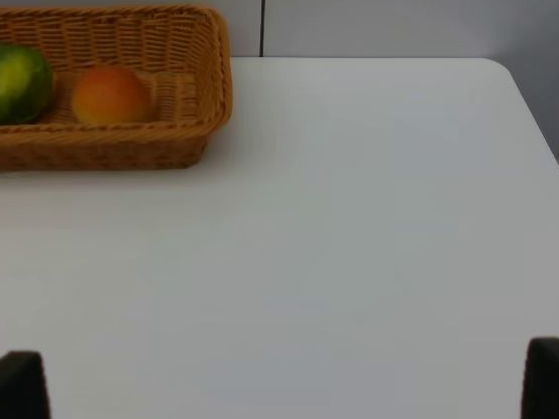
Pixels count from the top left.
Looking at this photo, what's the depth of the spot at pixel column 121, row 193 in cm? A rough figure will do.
52
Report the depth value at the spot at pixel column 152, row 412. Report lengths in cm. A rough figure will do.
38
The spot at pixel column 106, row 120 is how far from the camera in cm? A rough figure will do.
52
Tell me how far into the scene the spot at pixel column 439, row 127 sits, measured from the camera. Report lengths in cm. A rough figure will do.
59
